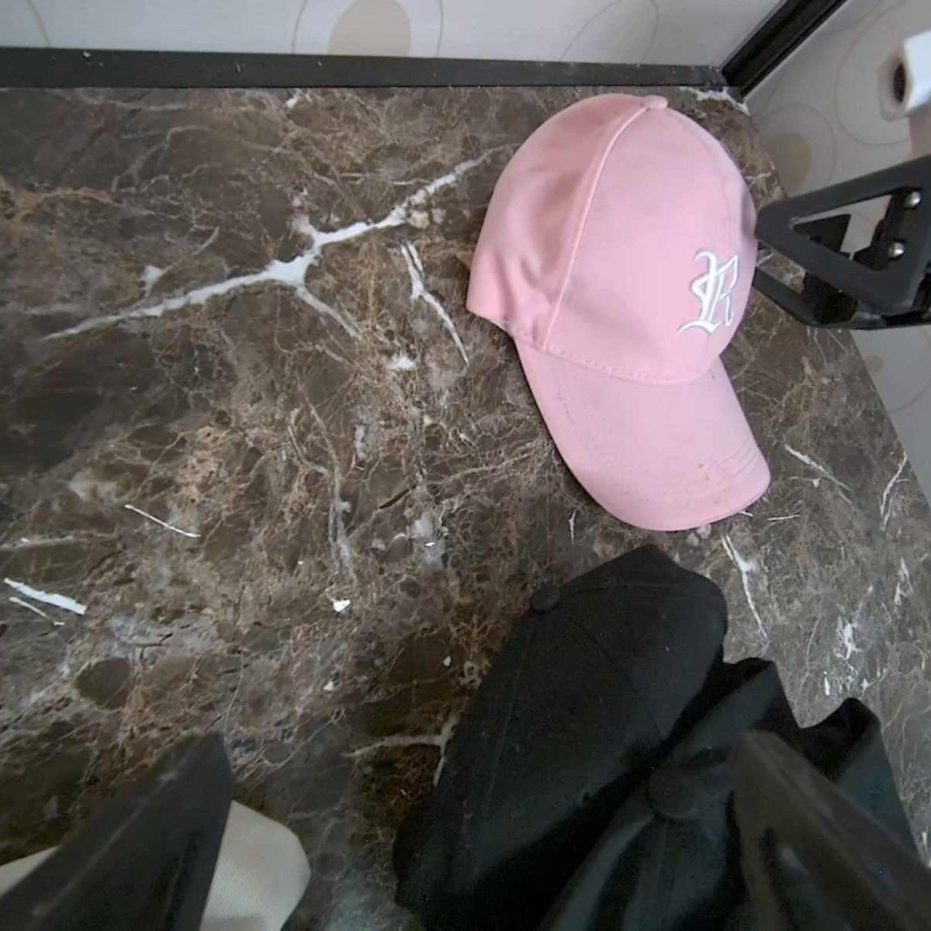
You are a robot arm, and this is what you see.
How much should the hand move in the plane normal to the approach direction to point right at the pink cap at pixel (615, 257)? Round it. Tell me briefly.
Roughly 0.07 m to the right and 0.06 m up.
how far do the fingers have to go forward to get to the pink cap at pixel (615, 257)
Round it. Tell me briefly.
0.21 m along the approach axis.
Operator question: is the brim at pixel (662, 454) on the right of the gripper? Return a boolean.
true
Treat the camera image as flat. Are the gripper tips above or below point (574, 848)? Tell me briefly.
In the camera image, the gripper tips are above point (574, 848).
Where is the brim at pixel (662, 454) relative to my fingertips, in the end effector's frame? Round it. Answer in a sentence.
The TCP reaches the brim at pixel (662, 454) after a tool-frame translation of 0.11 m to the right, 0.04 m down and 0.21 m forward.
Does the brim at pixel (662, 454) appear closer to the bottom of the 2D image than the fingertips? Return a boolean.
False.
